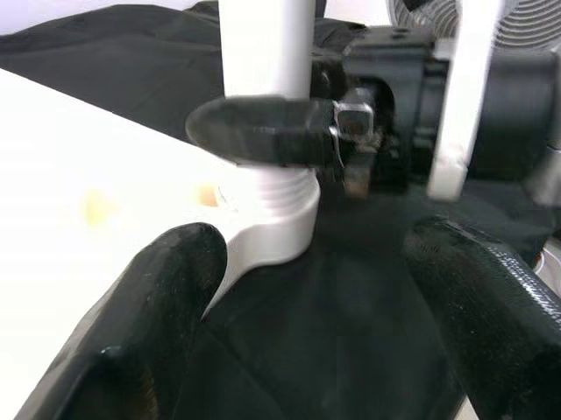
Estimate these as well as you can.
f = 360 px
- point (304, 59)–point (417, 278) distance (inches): 4
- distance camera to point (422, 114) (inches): 4
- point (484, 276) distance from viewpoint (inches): 3
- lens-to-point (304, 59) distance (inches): 6
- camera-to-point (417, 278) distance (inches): 4
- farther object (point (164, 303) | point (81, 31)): point (81, 31)
